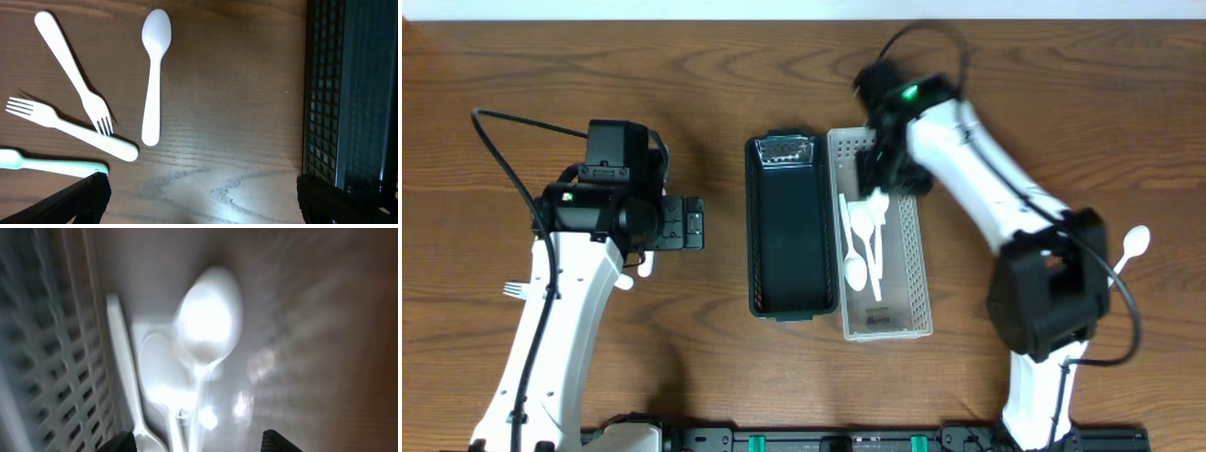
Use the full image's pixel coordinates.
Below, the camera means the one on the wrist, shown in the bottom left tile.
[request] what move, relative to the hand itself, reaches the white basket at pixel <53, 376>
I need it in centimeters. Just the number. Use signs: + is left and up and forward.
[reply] [7.0, 1.3, 3.4]
